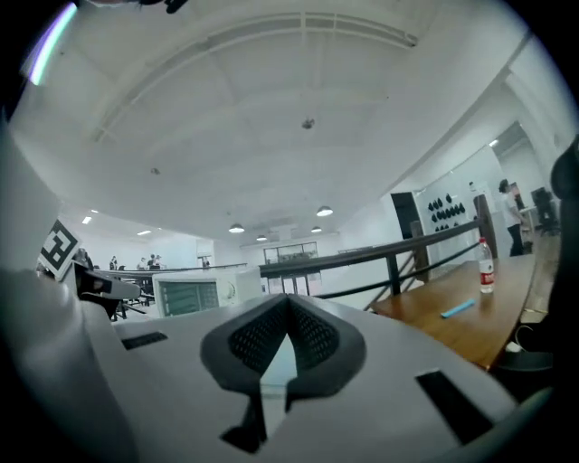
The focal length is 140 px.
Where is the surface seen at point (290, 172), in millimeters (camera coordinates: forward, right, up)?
(3664, 0, 1611)

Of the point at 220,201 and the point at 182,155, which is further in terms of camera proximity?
the point at 220,201

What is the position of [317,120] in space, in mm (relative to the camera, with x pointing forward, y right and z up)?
(2271, 541, 2172)

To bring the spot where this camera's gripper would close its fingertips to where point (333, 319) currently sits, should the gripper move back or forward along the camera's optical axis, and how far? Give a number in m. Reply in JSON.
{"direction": "back", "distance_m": 0.039}

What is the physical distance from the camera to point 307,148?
296.9 centimetres

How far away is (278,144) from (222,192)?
2320mm

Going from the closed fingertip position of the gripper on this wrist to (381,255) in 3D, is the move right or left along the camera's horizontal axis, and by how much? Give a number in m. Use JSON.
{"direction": "right", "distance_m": 0.562}

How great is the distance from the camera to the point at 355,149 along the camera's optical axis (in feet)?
9.962

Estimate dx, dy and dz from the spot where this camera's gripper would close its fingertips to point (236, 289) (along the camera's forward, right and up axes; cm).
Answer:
(27.3, -15.8, -13.1)

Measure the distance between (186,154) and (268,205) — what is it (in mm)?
3136

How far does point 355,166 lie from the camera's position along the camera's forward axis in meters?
3.421

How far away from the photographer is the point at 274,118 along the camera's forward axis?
2.149 meters

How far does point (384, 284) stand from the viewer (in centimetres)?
71.9

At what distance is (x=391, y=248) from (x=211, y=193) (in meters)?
4.567

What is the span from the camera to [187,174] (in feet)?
9.687

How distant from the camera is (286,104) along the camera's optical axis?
189.1cm

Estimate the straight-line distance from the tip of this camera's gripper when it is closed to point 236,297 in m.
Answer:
0.346

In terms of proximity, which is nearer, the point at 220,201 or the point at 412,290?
the point at 412,290

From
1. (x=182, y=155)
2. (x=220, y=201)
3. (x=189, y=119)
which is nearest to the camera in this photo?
(x=189, y=119)

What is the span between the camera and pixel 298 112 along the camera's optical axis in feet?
6.798

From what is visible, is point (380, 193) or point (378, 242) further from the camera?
point (378, 242)

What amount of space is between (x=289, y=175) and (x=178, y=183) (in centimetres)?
317.8

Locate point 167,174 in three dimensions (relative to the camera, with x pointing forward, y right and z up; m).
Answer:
(2.665, -3.167, 1.407)

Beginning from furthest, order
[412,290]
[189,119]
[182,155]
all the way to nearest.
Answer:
[182,155]
[189,119]
[412,290]

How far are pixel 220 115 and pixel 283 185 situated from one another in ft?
8.605

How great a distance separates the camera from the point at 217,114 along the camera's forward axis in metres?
1.815

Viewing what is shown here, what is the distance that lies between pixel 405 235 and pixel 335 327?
417.8cm
